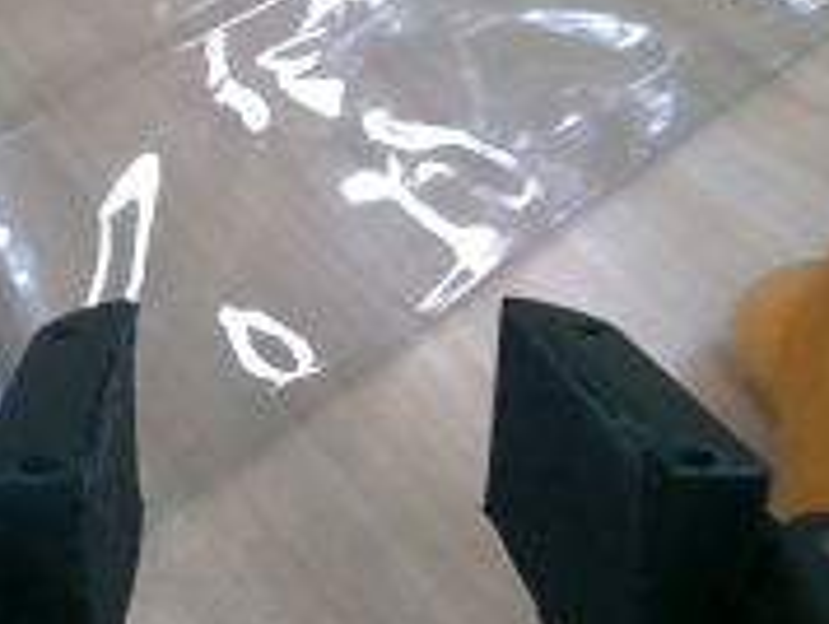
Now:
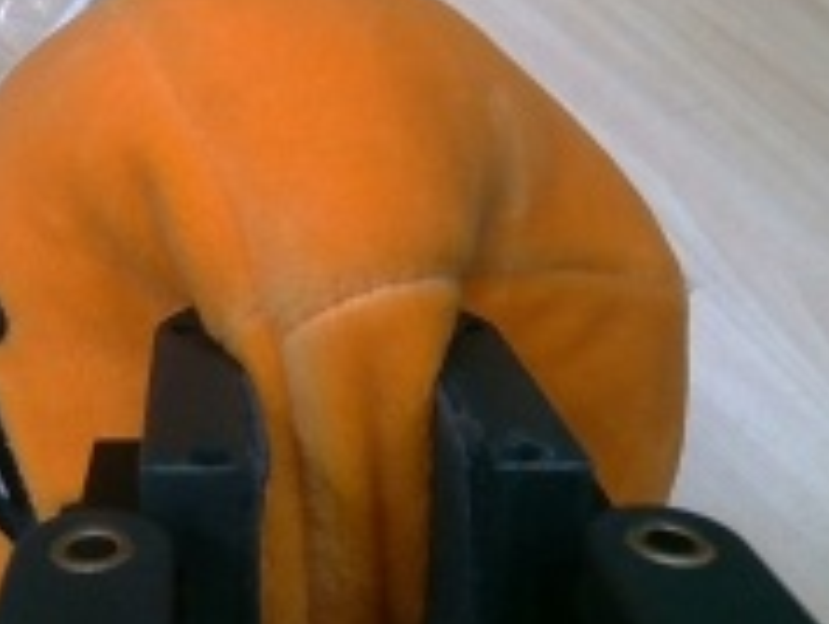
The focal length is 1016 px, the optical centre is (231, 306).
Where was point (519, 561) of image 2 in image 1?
on the gripper
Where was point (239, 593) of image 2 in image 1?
on the gripper
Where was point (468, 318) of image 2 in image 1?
moved
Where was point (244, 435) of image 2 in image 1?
on the gripper
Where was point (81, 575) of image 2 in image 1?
on the gripper
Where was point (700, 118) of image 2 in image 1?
out of view
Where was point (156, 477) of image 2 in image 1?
on the gripper
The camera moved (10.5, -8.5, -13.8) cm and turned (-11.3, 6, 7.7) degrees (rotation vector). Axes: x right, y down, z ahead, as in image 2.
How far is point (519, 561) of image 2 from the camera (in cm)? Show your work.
In image 1: it moves with the camera, so can't triangulate
Depth ≈ 7.6 cm
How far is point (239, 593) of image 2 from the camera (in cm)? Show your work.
In image 1: it moves with the camera, so can't triangulate
Depth ≈ 7.6 cm
